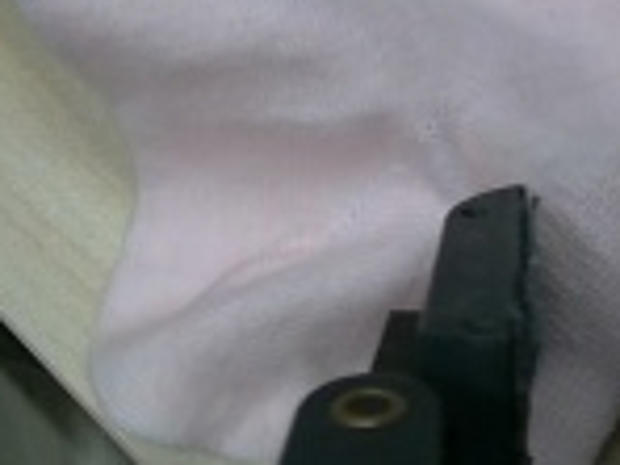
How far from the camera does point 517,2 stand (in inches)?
4.59

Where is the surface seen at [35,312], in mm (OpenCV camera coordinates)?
(-36, 11, 137)

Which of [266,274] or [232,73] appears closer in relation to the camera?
[266,274]

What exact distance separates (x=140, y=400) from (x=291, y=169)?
0.037 m

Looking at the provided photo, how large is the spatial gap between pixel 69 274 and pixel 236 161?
0.031 metres

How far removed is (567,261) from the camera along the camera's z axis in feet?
0.306

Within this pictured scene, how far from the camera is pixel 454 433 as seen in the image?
0.072 m

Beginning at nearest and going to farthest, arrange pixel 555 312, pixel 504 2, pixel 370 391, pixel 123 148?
pixel 370 391 → pixel 555 312 → pixel 504 2 → pixel 123 148

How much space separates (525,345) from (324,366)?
0.102 ft

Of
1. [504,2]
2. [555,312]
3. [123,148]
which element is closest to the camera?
[555,312]

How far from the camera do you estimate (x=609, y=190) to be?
0.092 m

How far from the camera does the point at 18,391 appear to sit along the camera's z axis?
0.707 feet

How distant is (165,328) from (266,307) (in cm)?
2.6

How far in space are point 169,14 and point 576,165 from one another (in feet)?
0.198

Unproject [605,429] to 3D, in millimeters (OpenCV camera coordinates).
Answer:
(31, 21, 93)

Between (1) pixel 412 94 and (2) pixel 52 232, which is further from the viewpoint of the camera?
(2) pixel 52 232

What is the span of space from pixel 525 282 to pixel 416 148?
26mm

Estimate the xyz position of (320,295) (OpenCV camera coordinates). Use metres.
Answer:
(0.002, 0.007, 0.101)

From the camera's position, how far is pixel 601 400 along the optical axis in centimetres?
9.0

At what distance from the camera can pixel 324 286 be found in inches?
3.99

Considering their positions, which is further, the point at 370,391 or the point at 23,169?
the point at 23,169

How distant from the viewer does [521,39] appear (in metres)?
0.101

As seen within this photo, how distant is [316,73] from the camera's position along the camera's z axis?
0.342ft
